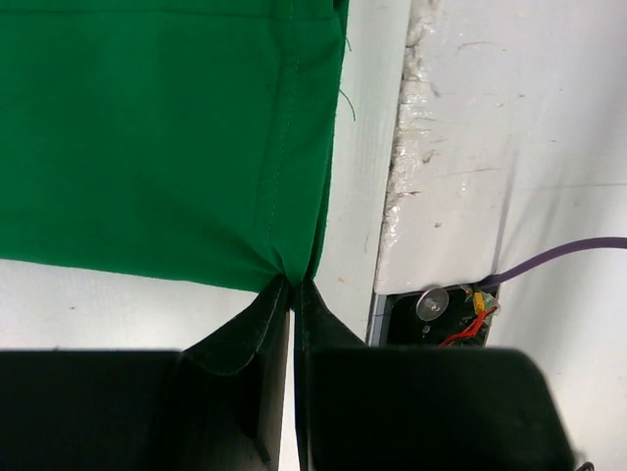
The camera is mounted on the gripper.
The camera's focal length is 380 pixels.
The surface at column 238, row 301 to the surface at column 351, row 409, how far in millimeters?
227 millimetres
What's nearer the camera in this picture, the surface at column 238, row 301 or the surface at column 159, row 73?
the surface at column 159, row 73
In this picture, how far from the camera is the surface at column 118, row 234 in millimeters?
220 millimetres
Compare the depth of the surface at column 351, row 409 and the surface at column 259, row 58. Which is farther?
the surface at column 259, row 58
The surface at column 97, row 244 — depth in millimeters?
215 millimetres
Estimate the distance between the camera and the surface at column 262, row 455. Report lengths in millimeters.
71 millimetres
